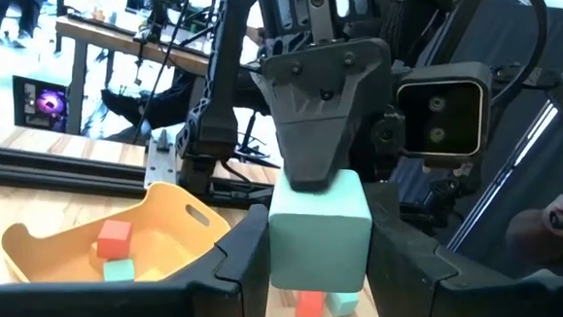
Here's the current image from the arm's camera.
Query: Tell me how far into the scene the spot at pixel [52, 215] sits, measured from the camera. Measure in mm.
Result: 421 millimetres
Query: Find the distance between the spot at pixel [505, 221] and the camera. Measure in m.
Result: 1.721 metres
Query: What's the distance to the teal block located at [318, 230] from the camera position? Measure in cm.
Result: 9.1 centimetres
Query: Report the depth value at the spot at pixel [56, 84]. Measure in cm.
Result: 160.7 centimetres
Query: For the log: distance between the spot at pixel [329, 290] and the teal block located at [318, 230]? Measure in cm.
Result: 2.2 centimetres
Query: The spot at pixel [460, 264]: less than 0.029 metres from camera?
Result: No
